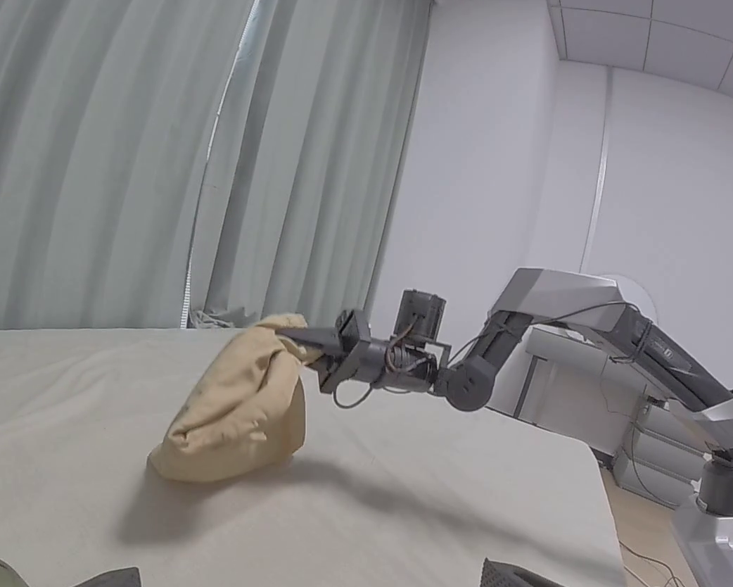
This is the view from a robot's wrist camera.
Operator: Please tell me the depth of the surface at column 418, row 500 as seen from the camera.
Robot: 481 mm.
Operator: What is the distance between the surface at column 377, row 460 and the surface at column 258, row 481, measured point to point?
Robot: Somewhere around 231 mm.
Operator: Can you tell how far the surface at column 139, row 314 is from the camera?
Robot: Close to 1168 mm.
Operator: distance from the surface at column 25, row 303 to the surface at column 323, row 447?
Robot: Just about 995 mm.
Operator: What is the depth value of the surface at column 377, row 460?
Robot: 577 mm from the camera.
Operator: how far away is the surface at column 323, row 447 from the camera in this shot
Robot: The depth is 573 mm.
